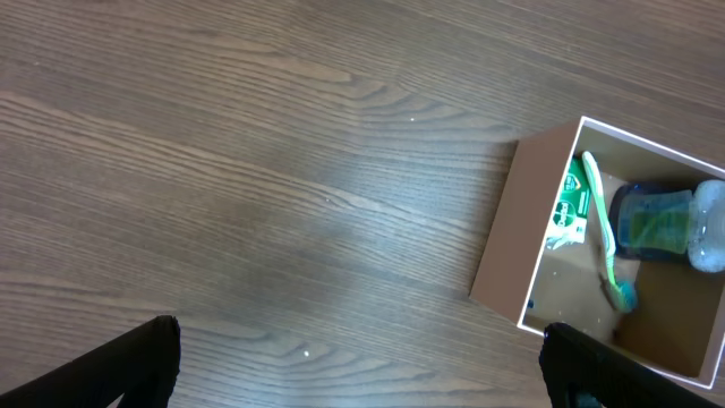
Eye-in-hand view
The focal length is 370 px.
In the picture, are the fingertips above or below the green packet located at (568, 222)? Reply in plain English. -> The fingertips appear below the green packet located at (568, 222) in the picture.
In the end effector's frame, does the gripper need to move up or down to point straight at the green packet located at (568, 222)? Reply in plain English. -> To aim directly at the green packet located at (568, 222), the end effector must shift, in its own frame, down.
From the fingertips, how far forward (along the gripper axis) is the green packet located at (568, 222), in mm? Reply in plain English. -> Moving straight along its axis, the tool tip reaches the level of the green packet located at (568, 222) after 264 millimetres.
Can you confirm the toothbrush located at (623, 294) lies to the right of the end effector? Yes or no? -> Yes.
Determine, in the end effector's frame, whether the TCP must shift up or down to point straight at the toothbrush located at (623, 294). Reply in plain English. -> In the gripper frame, pointing straight at the toothbrush located at (623, 294) requires the gripper to move down.
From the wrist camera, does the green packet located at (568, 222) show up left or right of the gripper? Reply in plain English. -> For alignment with the green packet located at (568, 222), the direction of travel is right.
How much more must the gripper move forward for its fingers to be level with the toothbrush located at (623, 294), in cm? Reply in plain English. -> The approach-axis offset between the TCP and the toothbrush located at (623, 294) is 24.5 centimetres.
